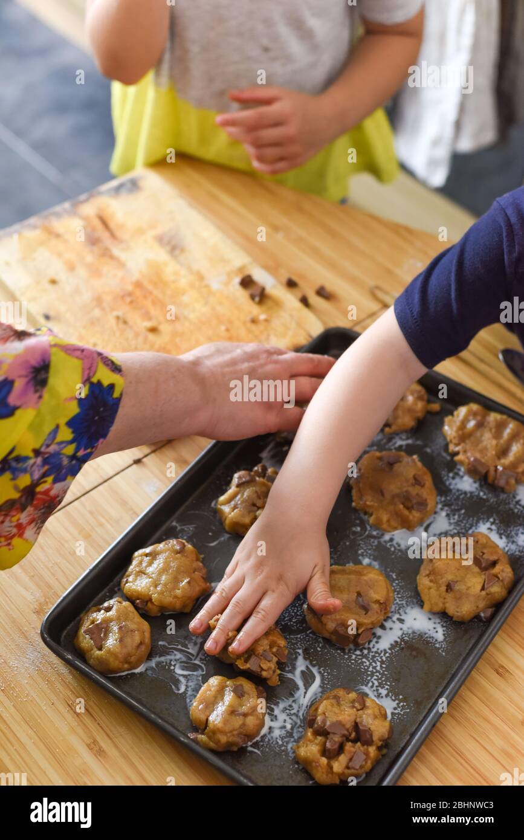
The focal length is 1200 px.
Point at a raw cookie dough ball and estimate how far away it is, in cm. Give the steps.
Location: (465, 578)
Edges: (418, 587), (511, 568)
Apparent size = √((511 − 418)² + (587 − 568)²) = 95 px
True size ≈ 6.5 cm
Depth = focal length × true size ÷ apparent size = 1200 × 6.5 ÷ 95 = 82.1 cm
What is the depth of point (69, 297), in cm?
97.4
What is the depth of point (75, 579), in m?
0.835
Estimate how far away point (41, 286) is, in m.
0.980
